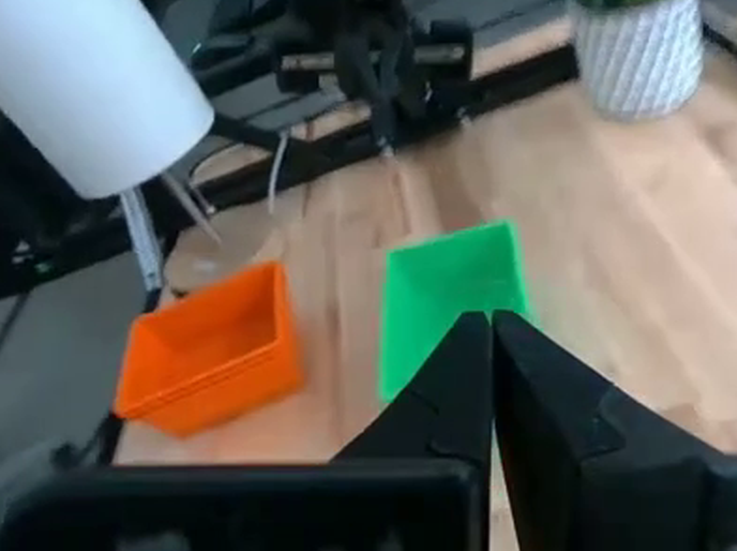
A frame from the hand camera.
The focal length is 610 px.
<question>For the red-orange basket at (212, 345) to come late in a sideways sweep across the picture, which side should the sweep start on, left or right?</question>
<answer>Right</answer>
<question>Which direction of camera yaw, left or right, would bring the red-orange basket at (212, 345) closer to the middle of the image?</question>
<answer>Left</answer>
